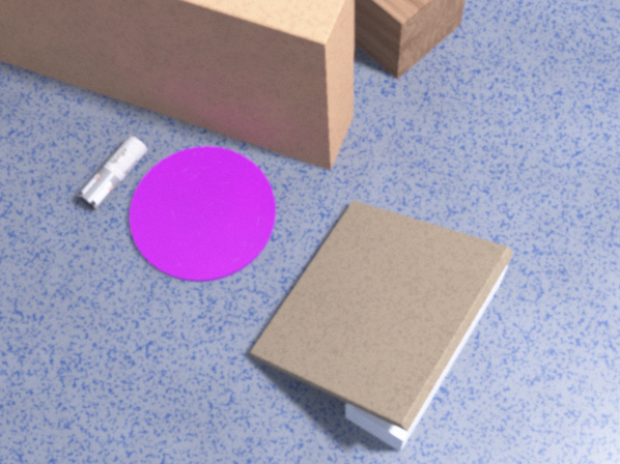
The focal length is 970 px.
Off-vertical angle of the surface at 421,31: 0°
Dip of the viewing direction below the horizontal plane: 67°
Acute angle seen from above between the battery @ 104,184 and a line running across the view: 55°
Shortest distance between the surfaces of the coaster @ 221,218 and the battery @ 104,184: 0.4 inches
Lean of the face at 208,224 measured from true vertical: 90°
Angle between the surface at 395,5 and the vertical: 90°
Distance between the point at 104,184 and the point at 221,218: 2.9 inches
